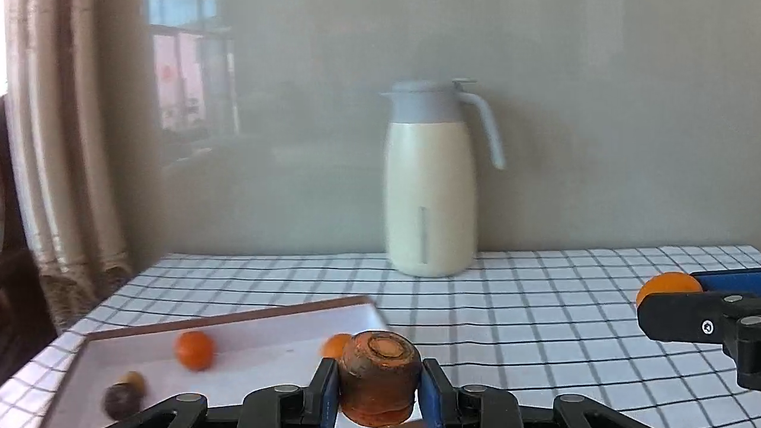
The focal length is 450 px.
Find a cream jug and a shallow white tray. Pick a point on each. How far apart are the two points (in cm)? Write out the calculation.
Cream jug: at (430, 185), depth ≈ 58.5 cm
Shallow white tray: at (262, 334), depth ≈ 47.4 cm
Gap in the image plane ≈ 26.8 cm
Depth gap = 58.5 − 47.4 = 11.1 cm
Total distance = √(gap in the image plane² + depth gap²) = √(26.8² + 11.1²) = 29.0 cm
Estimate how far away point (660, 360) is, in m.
0.40
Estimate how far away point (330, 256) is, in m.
0.73
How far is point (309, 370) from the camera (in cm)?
43.7
